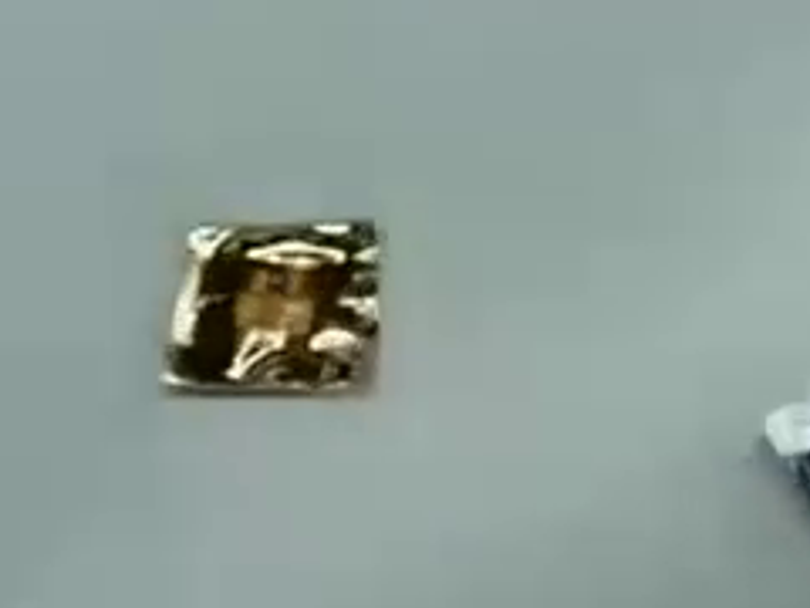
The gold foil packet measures 6 centimetres across.
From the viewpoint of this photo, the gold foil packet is 22 centimetres away.
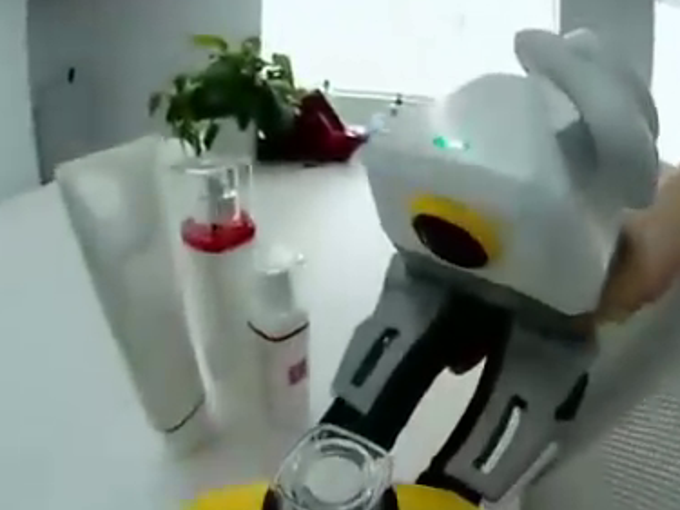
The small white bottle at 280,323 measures 3 centimetres across.
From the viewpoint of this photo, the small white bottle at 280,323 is 20 centimetres away.
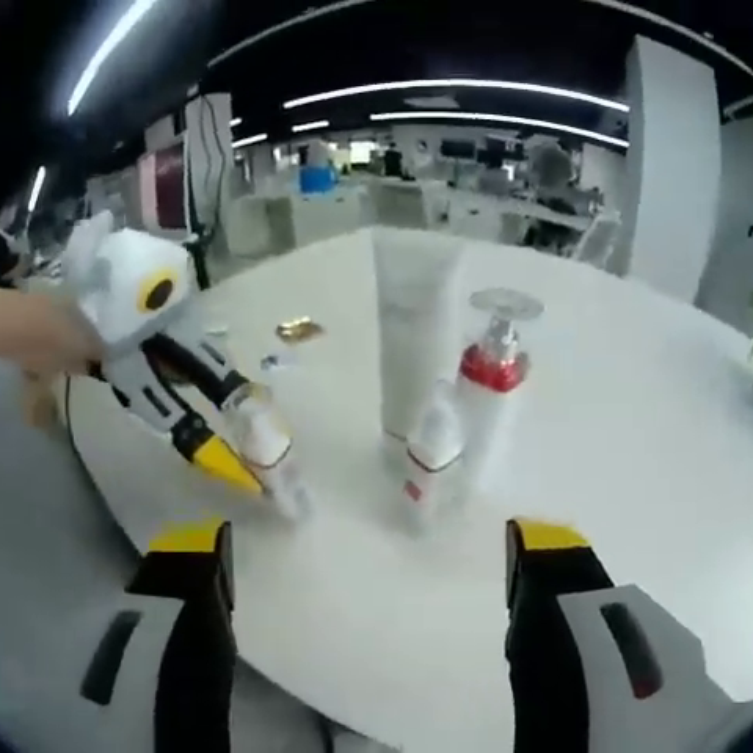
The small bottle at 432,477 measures 3 centimetres across.
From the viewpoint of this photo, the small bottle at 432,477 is 19 centimetres away.
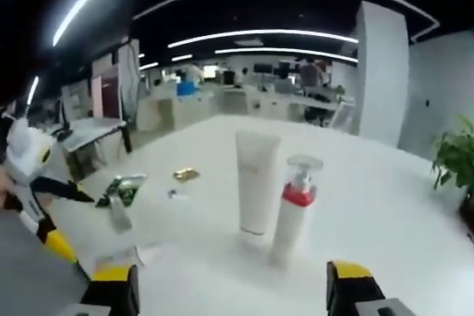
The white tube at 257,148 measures 5 centimetres across.
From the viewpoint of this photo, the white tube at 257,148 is 22 centimetres away.
